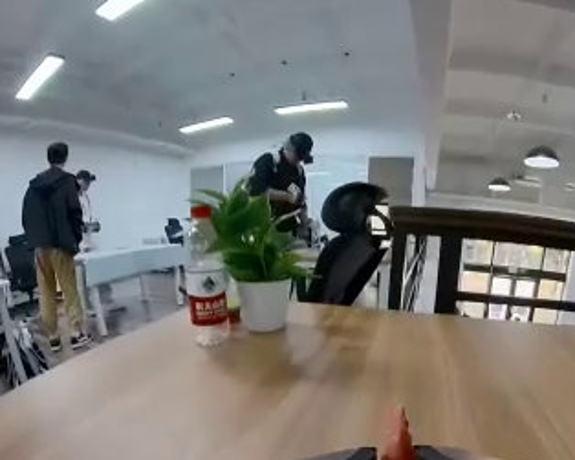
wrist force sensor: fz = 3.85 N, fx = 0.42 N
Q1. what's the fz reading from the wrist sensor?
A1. 3.85 N

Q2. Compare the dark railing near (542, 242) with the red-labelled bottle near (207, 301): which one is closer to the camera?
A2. It's the red-labelled bottle.

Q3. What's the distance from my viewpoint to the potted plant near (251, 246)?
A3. I'd estimate 18.9 inches.

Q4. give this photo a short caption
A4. plant and bottle on an office table

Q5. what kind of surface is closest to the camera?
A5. it's a light brown wood-look tabletop.

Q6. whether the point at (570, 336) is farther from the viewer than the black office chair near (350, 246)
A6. No.

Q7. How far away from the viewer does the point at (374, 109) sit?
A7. 207.1 inches.

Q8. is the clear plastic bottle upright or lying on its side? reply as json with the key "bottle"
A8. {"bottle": "upright"}

